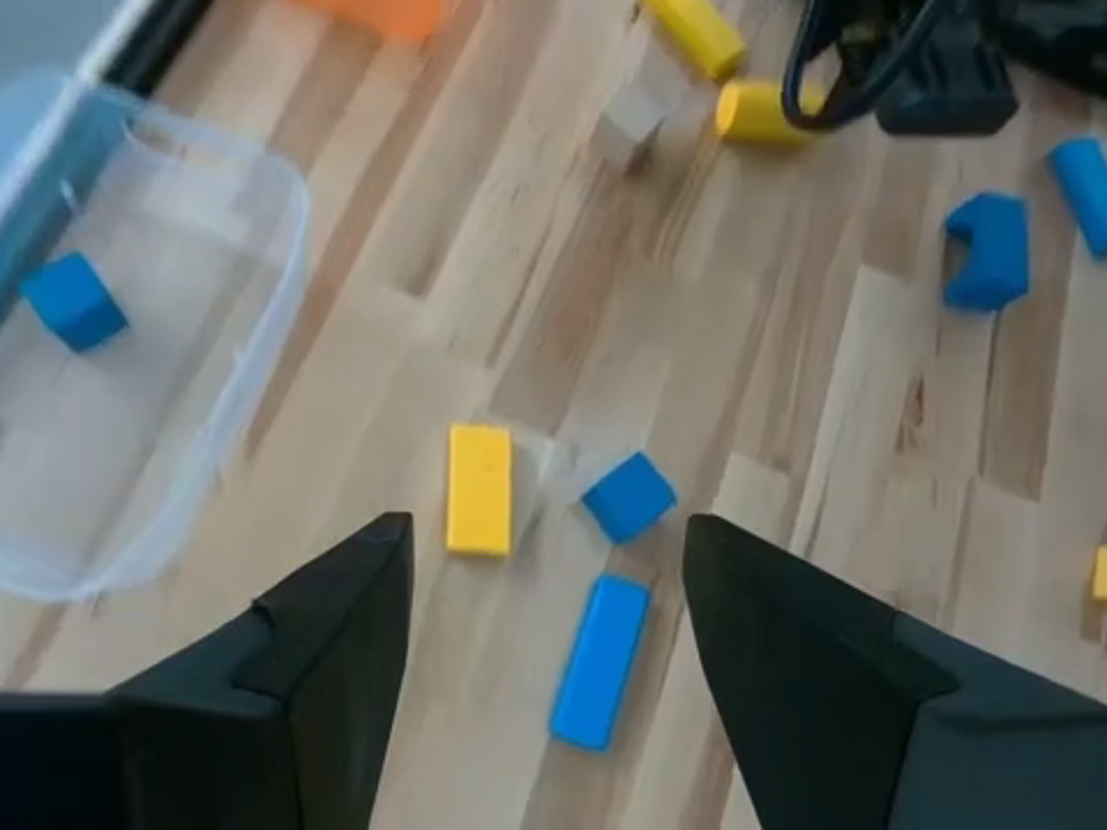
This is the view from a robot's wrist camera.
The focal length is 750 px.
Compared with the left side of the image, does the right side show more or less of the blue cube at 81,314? less
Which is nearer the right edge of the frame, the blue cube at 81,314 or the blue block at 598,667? the blue block
